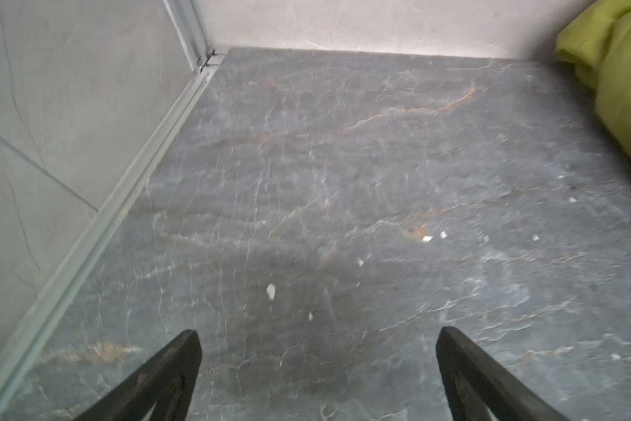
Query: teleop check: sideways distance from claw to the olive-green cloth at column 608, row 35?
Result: right by 11.7 inches
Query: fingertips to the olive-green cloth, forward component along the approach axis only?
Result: about 9.0 inches
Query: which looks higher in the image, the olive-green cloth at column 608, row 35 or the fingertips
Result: the olive-green cloth at column 608, row 35
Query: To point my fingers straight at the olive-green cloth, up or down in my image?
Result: up
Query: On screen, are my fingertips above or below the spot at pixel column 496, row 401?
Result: above
